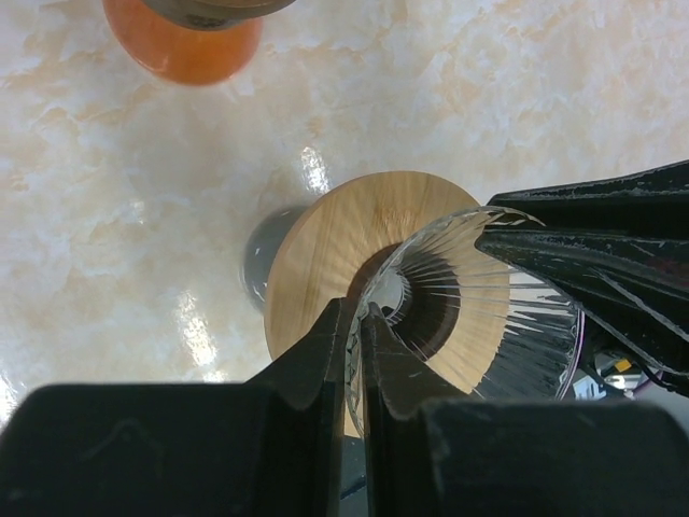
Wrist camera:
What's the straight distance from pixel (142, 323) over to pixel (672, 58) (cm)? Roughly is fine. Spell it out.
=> fifty-seven centimetres
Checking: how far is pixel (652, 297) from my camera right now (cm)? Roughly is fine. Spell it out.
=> twelve centimetres
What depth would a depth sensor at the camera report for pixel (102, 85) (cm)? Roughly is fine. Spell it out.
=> twenty-five centimetres
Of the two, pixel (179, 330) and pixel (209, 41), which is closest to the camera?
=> pixel (209, 41)
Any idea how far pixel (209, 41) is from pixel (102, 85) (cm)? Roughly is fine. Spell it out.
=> eight centimetres
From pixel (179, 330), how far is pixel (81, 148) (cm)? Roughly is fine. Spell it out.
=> thirteen centimetres
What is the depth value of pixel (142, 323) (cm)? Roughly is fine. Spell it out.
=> twenty-eight centimetres
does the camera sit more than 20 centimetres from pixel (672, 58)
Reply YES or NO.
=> YES
